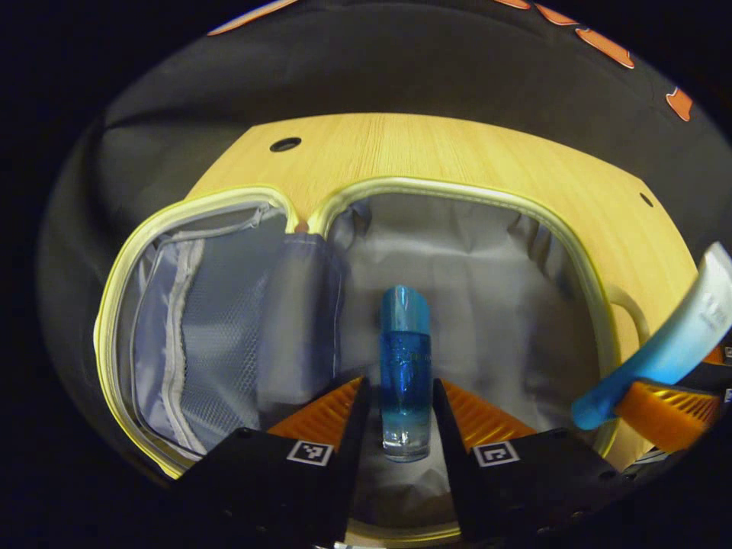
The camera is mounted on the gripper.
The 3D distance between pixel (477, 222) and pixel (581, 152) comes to 0.56 meters.
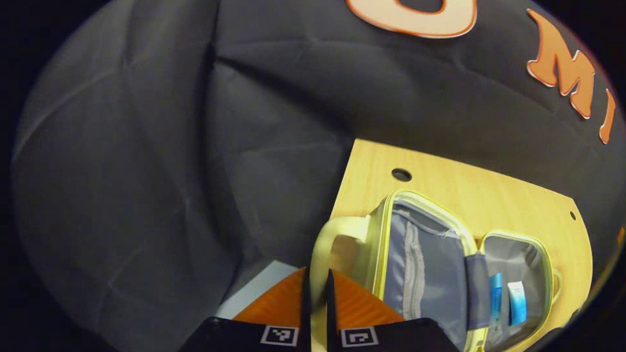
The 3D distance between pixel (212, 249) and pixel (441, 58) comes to 0.94 meters.
